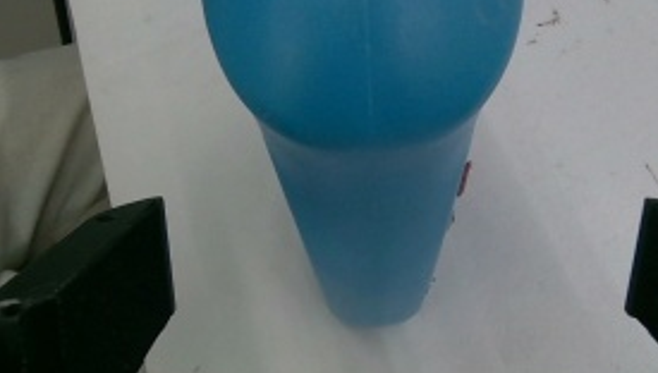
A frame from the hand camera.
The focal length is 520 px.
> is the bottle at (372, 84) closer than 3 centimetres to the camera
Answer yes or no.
No
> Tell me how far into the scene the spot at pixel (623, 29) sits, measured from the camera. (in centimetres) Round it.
Approximately 26 centimetres
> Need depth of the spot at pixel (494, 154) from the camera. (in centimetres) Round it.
Approximately 24 centimetres
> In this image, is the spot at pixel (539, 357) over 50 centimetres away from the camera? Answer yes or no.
No
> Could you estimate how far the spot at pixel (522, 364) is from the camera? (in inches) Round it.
Approximately 8 inches
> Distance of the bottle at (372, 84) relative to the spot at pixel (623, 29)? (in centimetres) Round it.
Approximately 25 centimetres
